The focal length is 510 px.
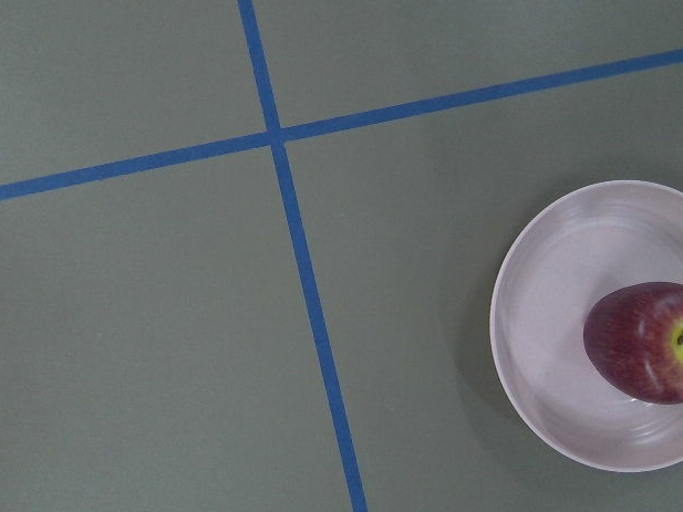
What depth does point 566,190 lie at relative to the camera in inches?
14.95

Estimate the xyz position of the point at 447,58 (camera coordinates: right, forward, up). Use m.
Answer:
(0.078, 0.378, 0.145)

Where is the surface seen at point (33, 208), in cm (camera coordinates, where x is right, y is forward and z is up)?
(-21.1, 35.2, 3.3)

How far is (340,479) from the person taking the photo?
358mm

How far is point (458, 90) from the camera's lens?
0.377 m

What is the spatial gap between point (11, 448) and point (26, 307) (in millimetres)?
95

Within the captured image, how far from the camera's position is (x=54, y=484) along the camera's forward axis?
1.131ft

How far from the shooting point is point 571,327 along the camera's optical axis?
0.369 meters

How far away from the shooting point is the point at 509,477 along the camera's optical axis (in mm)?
367

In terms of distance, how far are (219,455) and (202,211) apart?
0.556 feet

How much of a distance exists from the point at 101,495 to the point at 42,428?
0.199 ft

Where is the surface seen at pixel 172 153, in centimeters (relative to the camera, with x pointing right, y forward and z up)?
(-11.8, 36.0, 7.2)

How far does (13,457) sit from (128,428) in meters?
0.078

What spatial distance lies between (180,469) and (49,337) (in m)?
0.127

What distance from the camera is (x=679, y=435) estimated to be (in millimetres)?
356

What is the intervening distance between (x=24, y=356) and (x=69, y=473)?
85 mm

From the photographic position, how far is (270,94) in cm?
36.8

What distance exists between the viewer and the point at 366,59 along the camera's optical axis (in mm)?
374

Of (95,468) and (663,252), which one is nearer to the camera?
(95,468)
